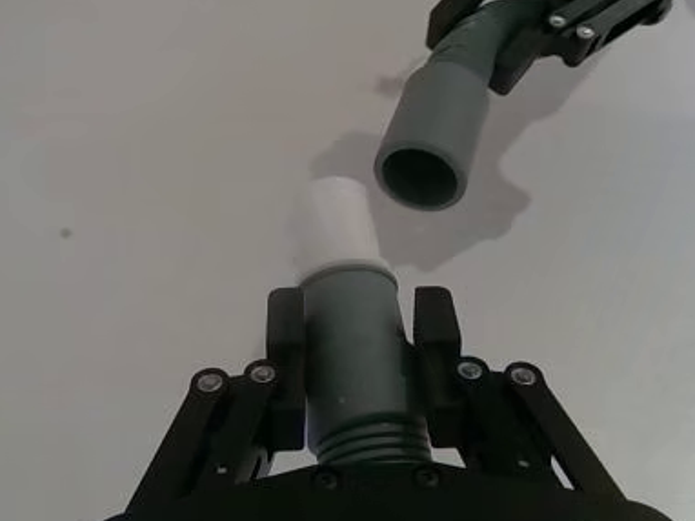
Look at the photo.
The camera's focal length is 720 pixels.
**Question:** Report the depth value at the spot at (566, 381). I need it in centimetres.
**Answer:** From the viewpoint of this photo, the spot at (566, 381) is 28.0 centimetres away.

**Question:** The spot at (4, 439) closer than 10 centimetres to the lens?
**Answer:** no

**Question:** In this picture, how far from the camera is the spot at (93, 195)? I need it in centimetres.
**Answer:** From the viewpoint of this photo, the spot at (93, 195) is 32.9 centimetres away.

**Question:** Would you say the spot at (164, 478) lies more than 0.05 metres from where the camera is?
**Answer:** yes

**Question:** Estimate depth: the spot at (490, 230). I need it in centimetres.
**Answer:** The camera sees the spot at (490, 230) at a depth of 32.5 centimetres.

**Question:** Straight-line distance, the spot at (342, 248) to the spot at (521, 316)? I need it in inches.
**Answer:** The 3D distance between the spot at (342, 248) and the spot at (521, 316) comes to 5.9 inches.

